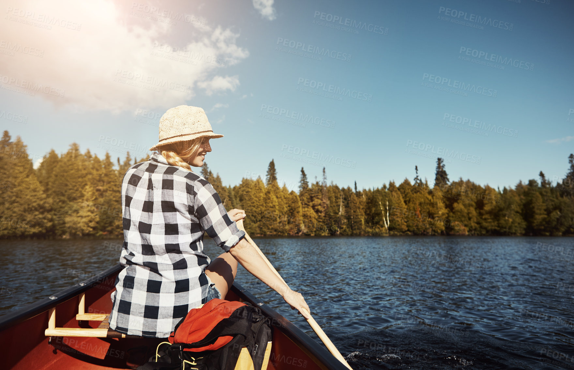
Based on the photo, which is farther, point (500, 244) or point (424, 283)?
point (500, 244)

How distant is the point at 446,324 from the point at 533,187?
2786 inches

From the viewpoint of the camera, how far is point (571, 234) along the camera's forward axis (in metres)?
54.9

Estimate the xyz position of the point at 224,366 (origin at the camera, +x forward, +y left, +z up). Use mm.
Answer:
(1655, 347, -1005)

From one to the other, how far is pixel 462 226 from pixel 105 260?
6228 centimetres

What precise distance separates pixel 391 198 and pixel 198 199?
2682 inches

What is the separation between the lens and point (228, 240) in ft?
5.92

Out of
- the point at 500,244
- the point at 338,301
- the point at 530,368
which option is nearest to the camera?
the point at 530,368

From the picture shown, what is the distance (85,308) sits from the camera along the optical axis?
11.9 ft

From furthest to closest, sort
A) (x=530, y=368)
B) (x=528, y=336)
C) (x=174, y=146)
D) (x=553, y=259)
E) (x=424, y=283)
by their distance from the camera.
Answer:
1. (x=553, y=259)
2. (x=424, y=283)
3. (x=528, y=336)
4. (x=530, y=368)
5. (x=174, y=146)

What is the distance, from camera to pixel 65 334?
2363 mm

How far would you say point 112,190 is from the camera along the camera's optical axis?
46.6 meters

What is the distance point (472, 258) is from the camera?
21297 mm

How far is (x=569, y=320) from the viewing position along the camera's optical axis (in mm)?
7672

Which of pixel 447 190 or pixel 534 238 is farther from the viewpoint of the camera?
pixel 447 190

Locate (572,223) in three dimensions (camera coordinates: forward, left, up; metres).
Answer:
(53.72, -51.25, -6.91)

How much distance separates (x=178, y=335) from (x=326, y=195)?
211ft

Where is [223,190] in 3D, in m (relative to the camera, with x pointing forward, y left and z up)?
(54.97, 11.71, -1.02)

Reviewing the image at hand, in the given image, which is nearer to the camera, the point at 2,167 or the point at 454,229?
the point at 2,167

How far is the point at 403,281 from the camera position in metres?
12.3

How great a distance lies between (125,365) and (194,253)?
6.44 ft

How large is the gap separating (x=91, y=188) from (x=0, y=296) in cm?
4163

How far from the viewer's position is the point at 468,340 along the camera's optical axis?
589 cm
